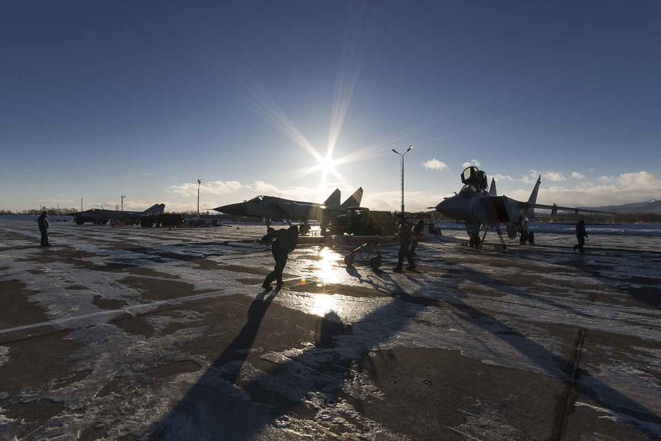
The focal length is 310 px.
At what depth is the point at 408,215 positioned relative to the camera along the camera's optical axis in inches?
999

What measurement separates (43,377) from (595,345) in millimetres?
5636

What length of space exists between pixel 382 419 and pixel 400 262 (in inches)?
255

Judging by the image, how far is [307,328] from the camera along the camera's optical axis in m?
4.03

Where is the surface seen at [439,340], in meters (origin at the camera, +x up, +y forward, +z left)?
(-1.42, 3.62, -1.29)

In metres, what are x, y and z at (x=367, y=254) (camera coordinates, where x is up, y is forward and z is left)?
(-1.39, 12.30, -1.50)

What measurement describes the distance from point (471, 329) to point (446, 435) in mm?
2254

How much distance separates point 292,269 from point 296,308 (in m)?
4.05

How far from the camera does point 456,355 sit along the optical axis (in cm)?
322

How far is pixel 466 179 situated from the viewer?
51.5 feet

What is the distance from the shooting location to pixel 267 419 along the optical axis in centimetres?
217

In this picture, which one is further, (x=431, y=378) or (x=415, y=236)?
(x=415, y=236)

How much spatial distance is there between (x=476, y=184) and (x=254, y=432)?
15.9 meters

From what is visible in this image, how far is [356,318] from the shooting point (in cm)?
446

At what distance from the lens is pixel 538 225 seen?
71.2 meters

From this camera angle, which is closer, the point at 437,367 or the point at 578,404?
the point at 578,404

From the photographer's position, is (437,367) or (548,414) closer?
(548,414)

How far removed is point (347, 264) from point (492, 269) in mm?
4225

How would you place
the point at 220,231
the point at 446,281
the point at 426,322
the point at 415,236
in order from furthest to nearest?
1. the point at 220,231
2. the point at 415,236
3. the point at 446,281
4. the point at 426,322

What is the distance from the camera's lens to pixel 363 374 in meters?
2.81

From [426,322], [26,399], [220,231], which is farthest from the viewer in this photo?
[220,231]

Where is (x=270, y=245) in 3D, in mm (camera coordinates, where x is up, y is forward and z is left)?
(-574, 7148, 1412)

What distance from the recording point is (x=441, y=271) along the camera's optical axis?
8617 millimetres
